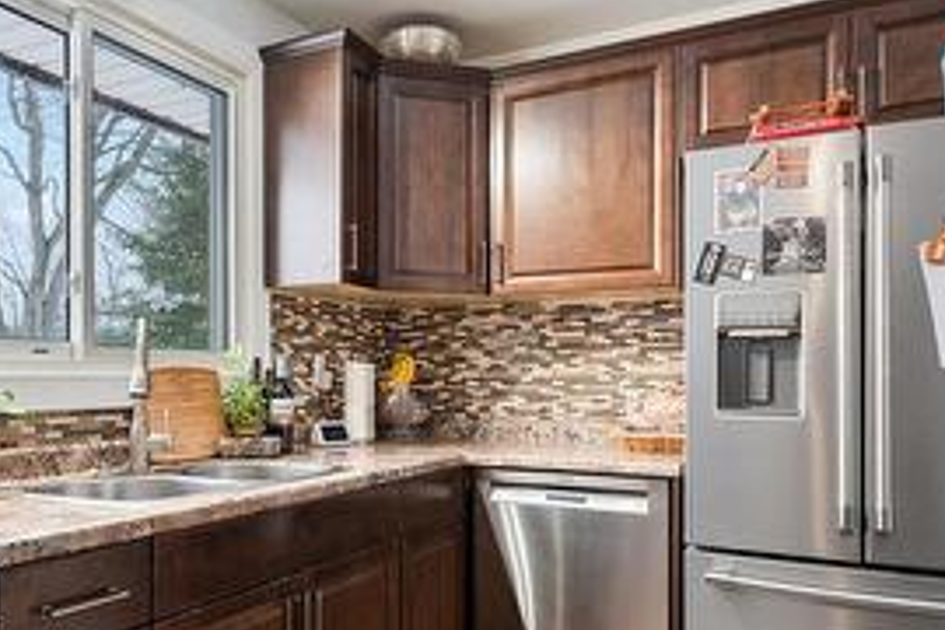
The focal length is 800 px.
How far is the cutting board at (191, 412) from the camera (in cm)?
236.9
